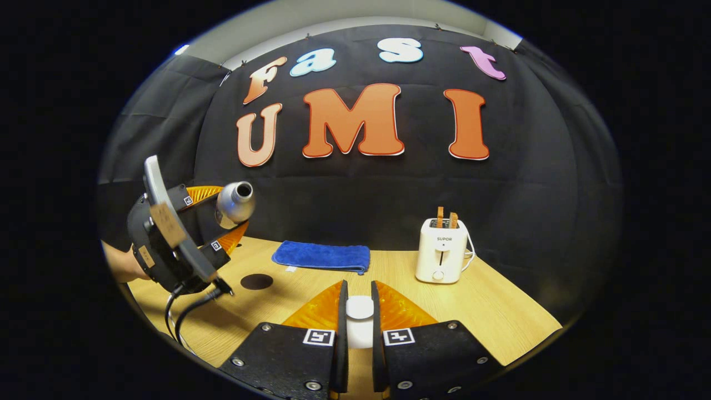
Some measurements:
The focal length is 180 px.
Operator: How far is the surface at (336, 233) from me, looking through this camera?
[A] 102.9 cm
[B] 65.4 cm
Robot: B
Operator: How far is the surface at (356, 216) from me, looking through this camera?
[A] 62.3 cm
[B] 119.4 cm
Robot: A
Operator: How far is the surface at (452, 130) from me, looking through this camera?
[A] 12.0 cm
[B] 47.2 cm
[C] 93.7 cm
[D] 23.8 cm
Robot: B
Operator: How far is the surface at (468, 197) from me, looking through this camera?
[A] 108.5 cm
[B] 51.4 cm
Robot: B
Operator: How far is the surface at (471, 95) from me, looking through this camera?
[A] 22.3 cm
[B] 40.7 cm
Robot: B
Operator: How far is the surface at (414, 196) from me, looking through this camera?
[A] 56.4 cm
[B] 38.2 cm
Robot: A
